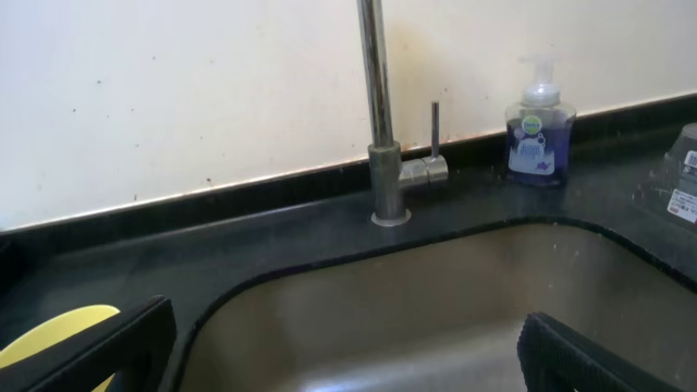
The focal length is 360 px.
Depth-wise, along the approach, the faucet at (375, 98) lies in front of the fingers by 22.8 cm.
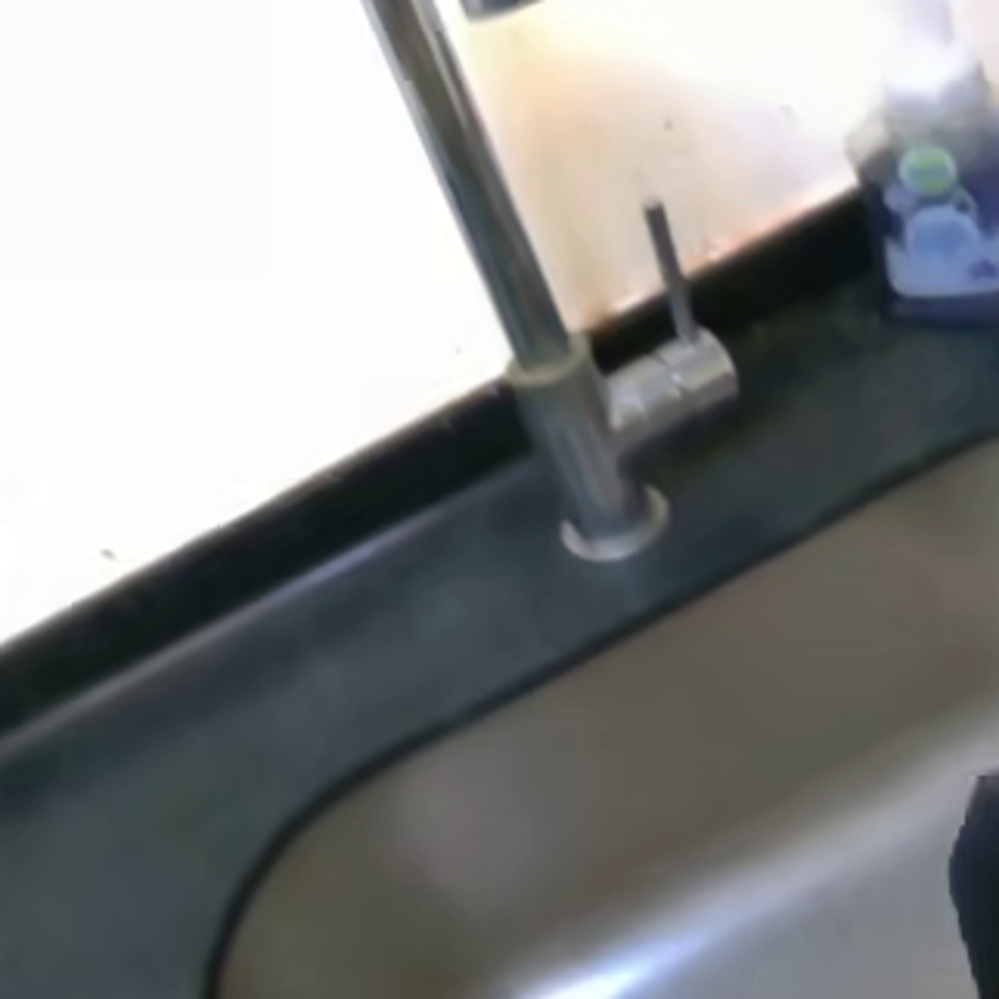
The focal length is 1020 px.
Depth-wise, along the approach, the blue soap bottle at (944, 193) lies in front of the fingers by 27.4 cm.
